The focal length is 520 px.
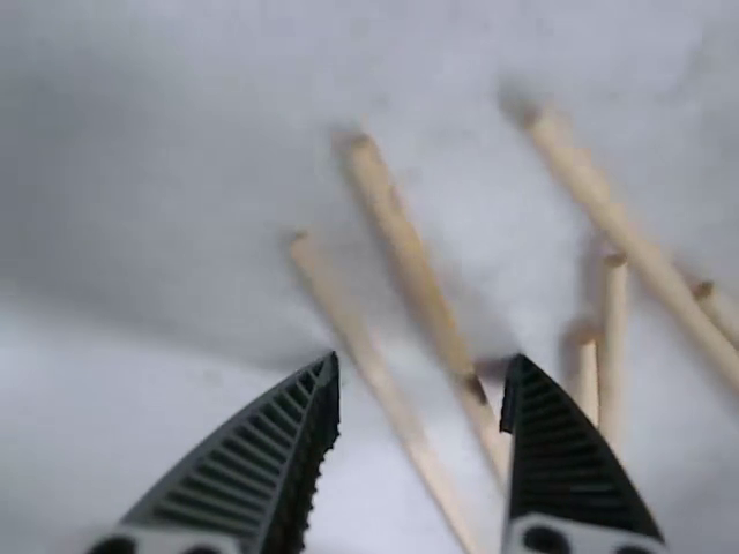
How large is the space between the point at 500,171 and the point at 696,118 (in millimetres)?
33

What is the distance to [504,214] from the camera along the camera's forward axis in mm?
99

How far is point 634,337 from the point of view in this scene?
12.0 cm

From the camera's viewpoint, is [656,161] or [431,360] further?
[431,360]

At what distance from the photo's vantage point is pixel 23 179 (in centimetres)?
9.2

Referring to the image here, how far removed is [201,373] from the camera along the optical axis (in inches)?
4.89

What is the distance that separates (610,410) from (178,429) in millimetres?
111

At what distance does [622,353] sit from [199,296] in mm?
96

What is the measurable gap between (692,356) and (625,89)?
0.071 meters

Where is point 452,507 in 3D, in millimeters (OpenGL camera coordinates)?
(24, -69, -157)

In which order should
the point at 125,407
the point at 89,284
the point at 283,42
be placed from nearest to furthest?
1. the point at 283,42
2. the point at 89,284
3. the point at 125,407

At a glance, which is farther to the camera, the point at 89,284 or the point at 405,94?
the point at 89,284

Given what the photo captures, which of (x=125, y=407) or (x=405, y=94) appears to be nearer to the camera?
(x=405, y=94)

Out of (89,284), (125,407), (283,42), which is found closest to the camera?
(283,42)

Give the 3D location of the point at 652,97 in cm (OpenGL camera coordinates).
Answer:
(4.7, 3.0, -8.7)

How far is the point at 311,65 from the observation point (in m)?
0.083

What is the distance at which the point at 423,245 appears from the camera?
0.339 ft

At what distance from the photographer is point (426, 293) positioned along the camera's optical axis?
0.357ft

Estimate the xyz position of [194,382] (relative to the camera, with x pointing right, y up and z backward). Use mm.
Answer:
(-43, -25, -126)

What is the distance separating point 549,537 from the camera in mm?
74

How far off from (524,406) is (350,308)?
0.041 meters

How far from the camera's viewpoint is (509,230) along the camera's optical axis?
0.102 meters

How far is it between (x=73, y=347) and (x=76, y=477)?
0.053 metres
